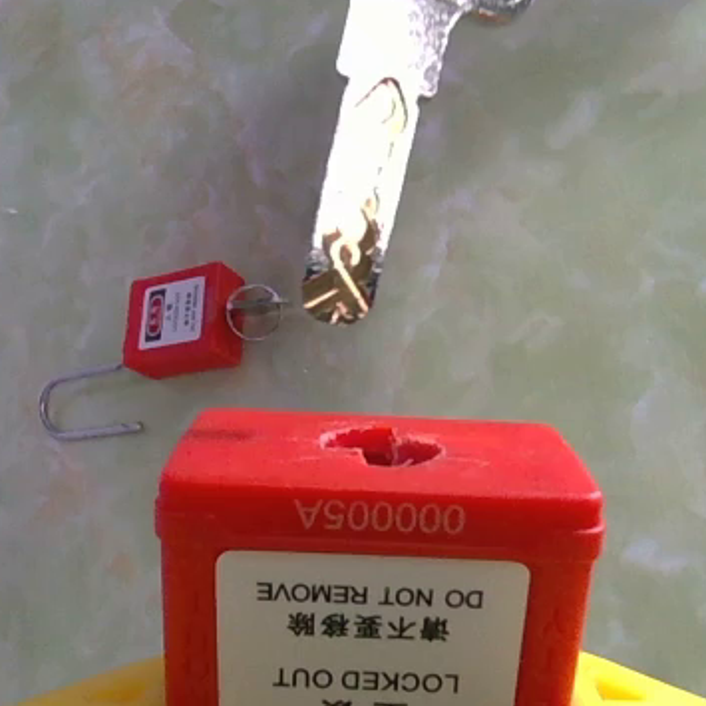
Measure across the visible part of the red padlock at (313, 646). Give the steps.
Actual size: about 3.6 cm
Edge pixels: (166, 646), (577, 646)
Apparent size = 577 - 166 = 411 px
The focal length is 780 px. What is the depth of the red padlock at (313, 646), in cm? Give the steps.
Depth = focal length * actual size / apparent size = 780 * 3.6 / 411 = 6.8 cm
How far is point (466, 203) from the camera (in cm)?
29.5
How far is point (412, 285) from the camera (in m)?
0.294
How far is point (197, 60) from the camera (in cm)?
38.0
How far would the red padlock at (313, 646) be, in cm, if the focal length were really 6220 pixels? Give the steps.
Depth = focal length * actual size / apparent size = 6220 * 3.6 / 411 = 54.5 cm
